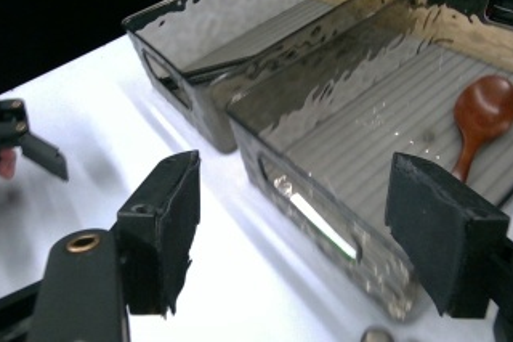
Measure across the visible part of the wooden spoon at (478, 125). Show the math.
Real size ≈ 3.7 cm
Edge pixels: (455, 106), (494, 139)
Apparent size = √((494 − 455)² + (139 − 106)²) = 51 px
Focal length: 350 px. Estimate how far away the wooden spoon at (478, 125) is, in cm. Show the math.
Distance from the camera = focal length × real size ÷ apparent size = 350 × 3.7 ÷ 51 = 25.4 cm
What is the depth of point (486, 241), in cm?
6.7
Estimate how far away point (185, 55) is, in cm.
39.8
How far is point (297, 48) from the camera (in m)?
0.280
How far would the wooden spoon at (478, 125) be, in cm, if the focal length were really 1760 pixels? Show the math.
Distance from the camera = focal length × real size ÷ apparent size = 1760 × 3.7 ÷ 51 = 127.7 cm
